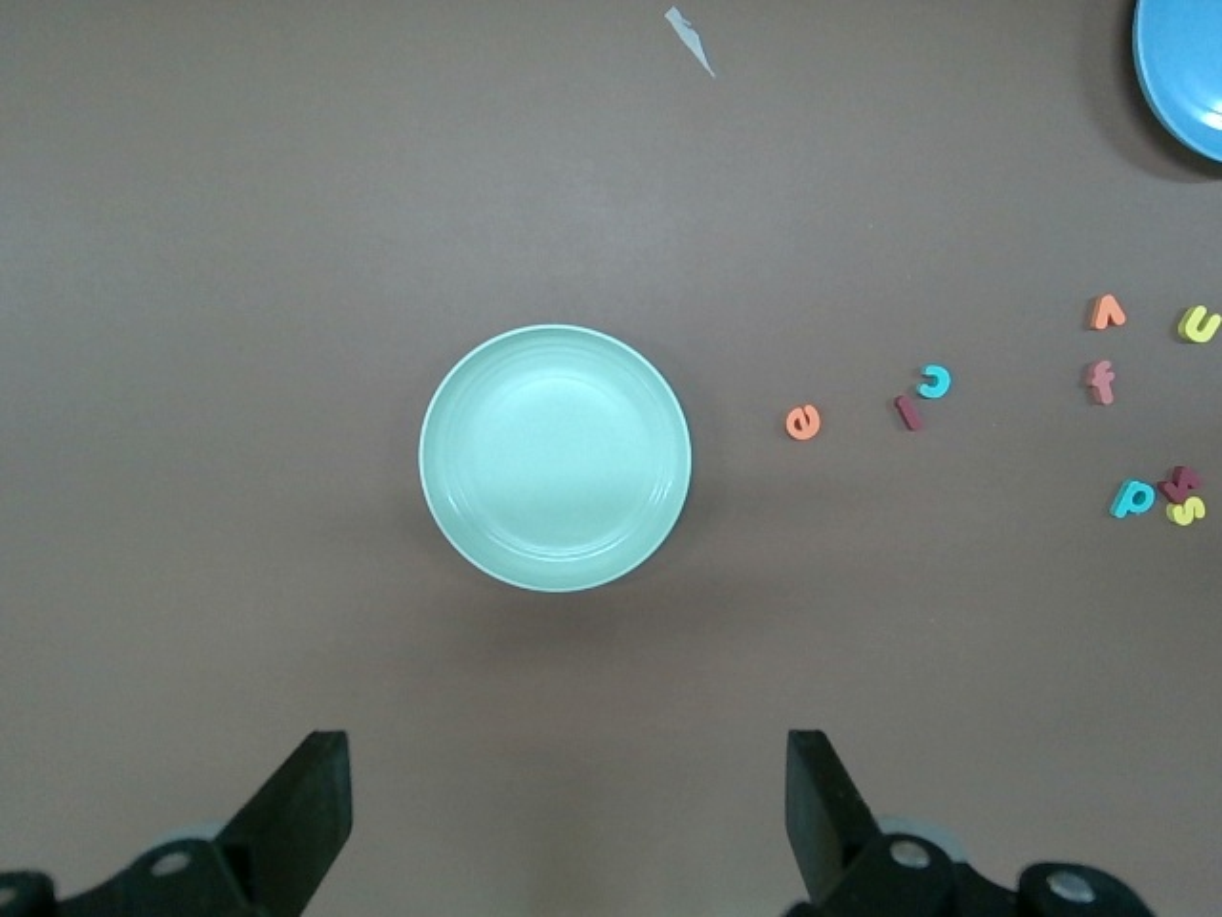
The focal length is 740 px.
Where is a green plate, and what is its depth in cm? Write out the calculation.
Position in the image: (552, 461)
Edge pixels: (419, 458), (692, 458)
Apparent span = 692 − 419 = 273 px
Physical span ≈ 19.9 cm
Distance = focal length × physical span ÷ apparent span = 740 × 19.9 ÷ 273 = 53.9 cm
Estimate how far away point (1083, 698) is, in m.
0.608
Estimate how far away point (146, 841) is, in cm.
60.7
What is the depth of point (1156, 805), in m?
0.626
